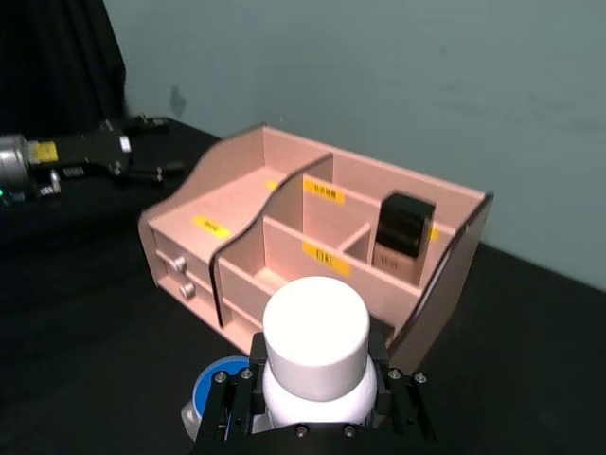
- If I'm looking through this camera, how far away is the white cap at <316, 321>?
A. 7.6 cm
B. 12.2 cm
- B. 12.2 cm
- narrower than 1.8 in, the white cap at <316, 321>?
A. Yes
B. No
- A. Yes
